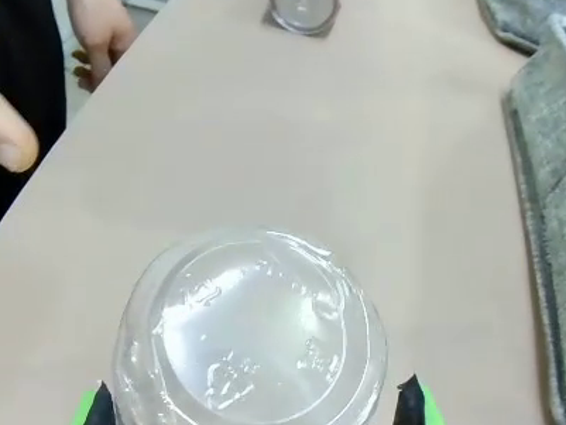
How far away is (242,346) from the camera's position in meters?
0.11

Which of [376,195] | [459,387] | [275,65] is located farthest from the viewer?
[275,65]

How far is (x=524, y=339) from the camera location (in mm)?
239

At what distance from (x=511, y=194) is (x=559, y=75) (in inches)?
3.30

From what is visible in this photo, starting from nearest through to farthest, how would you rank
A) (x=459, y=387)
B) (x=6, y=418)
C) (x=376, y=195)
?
1. (x=6, y=418)
2. (x=459, y=387)
3. (x=376, y=195)

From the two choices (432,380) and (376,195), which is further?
(376,195)

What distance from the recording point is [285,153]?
0.29 m

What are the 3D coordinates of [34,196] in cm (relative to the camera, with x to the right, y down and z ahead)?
(-12.6, -1.0, 24.1)

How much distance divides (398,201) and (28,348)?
0.20 m

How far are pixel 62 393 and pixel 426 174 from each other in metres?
0.23

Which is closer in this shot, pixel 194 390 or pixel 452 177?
pixel 194 390

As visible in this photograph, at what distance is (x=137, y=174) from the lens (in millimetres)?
261

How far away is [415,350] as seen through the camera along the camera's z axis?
22.5 cm

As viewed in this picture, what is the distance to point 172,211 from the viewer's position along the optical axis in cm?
25.0

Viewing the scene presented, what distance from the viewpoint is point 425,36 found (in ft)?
1.36

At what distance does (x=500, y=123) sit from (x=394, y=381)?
227 mm

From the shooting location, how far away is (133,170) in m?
0.26

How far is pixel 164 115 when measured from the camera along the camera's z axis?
29.4 centimetres

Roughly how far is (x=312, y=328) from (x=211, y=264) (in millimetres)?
28

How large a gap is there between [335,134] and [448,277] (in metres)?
0.11

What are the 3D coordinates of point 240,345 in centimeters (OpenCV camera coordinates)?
(-0.9, 2.9, 11.0)

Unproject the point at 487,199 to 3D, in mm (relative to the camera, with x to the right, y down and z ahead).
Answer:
(125, -10, 298)
